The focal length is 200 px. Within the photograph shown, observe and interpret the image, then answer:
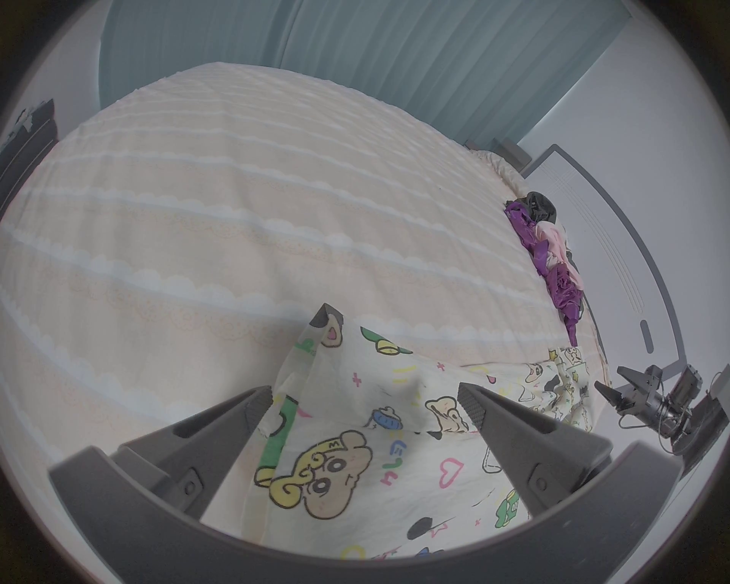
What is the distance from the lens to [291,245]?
6.11 inches

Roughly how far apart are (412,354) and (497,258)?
288mm

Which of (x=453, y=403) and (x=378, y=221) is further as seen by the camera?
(x=378, y=221)

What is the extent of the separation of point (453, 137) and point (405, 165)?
1.288m

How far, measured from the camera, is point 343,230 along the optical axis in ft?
0.616

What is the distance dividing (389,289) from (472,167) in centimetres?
78.9

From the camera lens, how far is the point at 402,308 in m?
0.173

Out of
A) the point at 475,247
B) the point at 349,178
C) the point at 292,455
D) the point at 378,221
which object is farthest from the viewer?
the point at 475,247

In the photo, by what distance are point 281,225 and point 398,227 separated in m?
0.133

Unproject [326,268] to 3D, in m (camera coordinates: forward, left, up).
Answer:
(0.157, 0.030, 0.019)

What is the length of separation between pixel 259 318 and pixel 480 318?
0.223 metres

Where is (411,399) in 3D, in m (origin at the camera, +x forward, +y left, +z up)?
(0.133, -0.035, -0.079)

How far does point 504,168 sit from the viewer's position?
0.826 meters

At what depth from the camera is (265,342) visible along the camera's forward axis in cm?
11.5

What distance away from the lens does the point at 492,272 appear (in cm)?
28.2

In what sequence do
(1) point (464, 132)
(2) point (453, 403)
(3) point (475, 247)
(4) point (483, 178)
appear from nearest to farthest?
(2) point (453, 403)
(3) point (475, 247)
(4) point (483, 178)
(1) point (464, 132)

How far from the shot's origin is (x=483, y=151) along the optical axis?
3.056 ft

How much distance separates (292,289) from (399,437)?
0.392 ft

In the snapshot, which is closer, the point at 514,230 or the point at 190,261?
the point at 190,261

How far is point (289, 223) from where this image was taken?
166 millimetres

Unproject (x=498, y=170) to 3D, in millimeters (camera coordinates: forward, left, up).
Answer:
(845, -740, 668)

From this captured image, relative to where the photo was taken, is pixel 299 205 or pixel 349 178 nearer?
pixel 299 205

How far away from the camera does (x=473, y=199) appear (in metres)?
0.427
